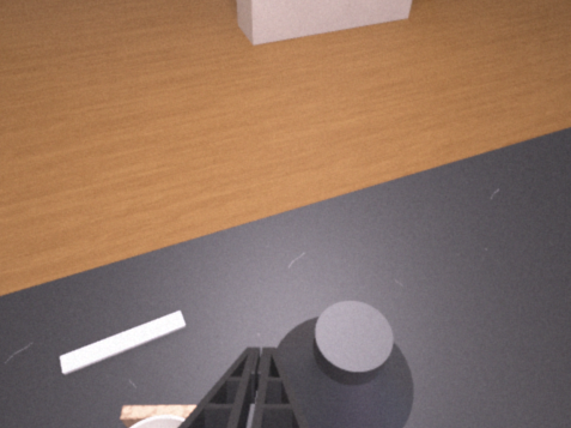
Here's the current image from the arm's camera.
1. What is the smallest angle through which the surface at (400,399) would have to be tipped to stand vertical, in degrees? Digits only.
36
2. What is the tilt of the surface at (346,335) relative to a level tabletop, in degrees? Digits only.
0
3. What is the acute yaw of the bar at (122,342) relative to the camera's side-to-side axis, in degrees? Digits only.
26
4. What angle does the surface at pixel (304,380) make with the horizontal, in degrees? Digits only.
54
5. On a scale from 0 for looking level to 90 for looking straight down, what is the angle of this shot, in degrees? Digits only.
47
